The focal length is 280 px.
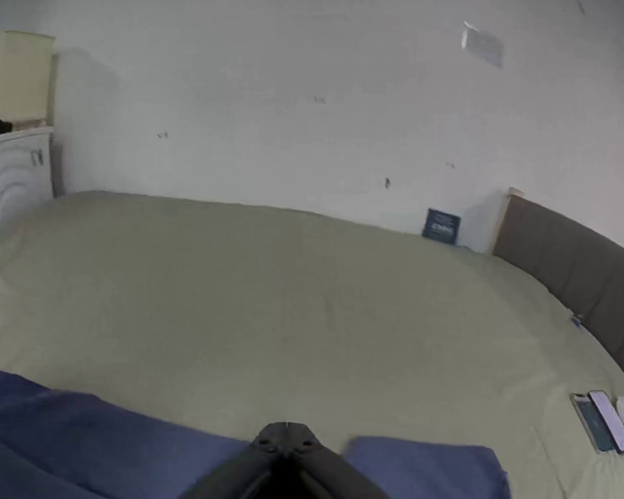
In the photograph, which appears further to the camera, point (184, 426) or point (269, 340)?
point (269, 340)

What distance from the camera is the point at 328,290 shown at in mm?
531

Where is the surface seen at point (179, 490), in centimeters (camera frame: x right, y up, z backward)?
(-10.8, -19.4, -15.5)

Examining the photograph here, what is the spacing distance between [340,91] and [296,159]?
0.34m

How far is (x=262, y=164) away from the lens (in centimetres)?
113.3

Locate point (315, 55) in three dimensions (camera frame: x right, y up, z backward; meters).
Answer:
(0.027, 0.786, -0.985)

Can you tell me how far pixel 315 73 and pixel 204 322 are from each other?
3.433 ft

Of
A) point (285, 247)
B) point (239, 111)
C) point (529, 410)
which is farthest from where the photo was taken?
point (239, 111)

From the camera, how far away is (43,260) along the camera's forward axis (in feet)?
1.43

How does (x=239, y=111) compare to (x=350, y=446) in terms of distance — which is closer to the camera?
(x=350, y=446)

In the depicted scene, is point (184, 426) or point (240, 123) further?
point (240, 123)

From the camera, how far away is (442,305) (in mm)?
570

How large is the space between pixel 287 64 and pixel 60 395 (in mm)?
1217

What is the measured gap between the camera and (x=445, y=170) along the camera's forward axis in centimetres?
114.9

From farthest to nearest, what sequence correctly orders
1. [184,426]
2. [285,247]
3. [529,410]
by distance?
1. [285,247]
2. [529,410]
3. [184,426]

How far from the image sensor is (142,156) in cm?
108.9

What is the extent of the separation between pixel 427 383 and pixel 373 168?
964 millimetres

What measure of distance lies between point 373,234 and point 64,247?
97.2cm

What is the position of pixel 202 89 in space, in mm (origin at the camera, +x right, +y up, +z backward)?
(-430, 685, -1011)

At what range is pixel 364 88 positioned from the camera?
103.5cm

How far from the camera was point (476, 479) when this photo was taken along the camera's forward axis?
20.5cm

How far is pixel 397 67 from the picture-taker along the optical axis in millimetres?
1000

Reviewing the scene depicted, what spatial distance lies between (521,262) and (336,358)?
102.0cm
